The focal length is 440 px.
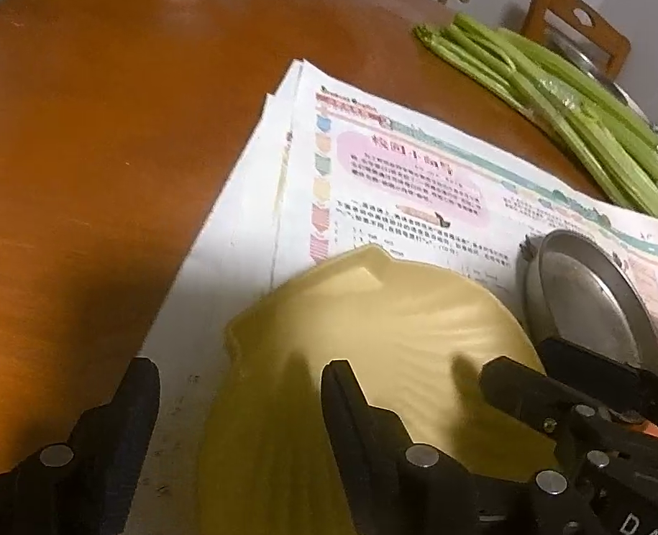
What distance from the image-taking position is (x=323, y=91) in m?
0.28

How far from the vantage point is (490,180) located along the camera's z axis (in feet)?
0.99

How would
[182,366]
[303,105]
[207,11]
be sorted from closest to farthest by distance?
[182,366]
[303,105]
[207,11]

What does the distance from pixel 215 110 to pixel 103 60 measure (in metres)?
0.08

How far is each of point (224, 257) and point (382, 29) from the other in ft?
1.16

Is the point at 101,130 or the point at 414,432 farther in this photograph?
the point at 101,130

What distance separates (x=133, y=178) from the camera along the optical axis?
18.0 centimetres

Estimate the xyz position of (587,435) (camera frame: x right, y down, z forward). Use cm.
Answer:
(8.0, 5.0, 11.1)

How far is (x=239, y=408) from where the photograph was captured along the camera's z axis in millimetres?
131

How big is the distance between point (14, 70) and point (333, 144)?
19.5cm

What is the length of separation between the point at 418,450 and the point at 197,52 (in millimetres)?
271

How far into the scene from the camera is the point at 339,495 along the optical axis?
5.20 inches

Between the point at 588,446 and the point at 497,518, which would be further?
the point at 588,446

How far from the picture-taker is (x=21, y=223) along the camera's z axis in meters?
0.14

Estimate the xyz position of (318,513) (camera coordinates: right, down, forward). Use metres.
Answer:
(0.000, 0.078, 0.126)

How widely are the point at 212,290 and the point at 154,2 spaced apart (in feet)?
0.86

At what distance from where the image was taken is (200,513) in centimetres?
11.5

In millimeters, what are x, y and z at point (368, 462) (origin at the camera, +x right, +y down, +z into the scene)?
(9, 38, 81)

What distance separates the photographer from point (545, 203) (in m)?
0.32

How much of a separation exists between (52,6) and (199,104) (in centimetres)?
16.2

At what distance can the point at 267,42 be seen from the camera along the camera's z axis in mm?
300

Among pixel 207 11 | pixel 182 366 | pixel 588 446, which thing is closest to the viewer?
pixel 588 446

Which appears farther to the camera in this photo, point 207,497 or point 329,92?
point 329,92
